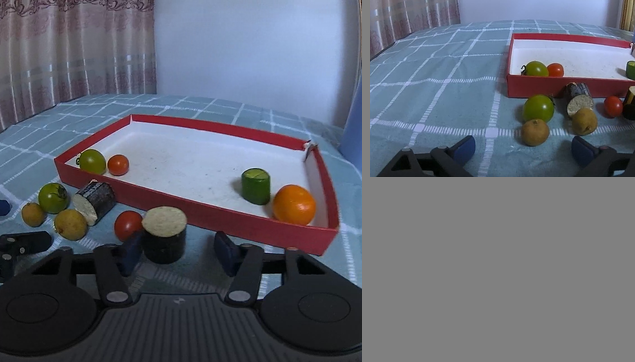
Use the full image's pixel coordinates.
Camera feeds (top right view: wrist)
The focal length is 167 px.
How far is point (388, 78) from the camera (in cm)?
26.8
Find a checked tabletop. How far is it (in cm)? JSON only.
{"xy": [428, 90], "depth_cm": 23.1}
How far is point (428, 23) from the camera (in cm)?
98.1
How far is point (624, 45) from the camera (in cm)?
35.4
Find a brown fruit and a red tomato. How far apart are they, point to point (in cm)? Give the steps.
Brown fruit: pixel (534, 132), depth ≈ 14.7 cm
Red tomato: pixel (613, 106), depth ≈ 18.1 cm
Gap across the image ≈ 10.1 cm
Depth gap = 18.1 − 14.7 = 3.4 cm
Straight-line distance = √(gap across the image² + depth gap²) = √(10.1² + 3.4²) = 10.7 cm
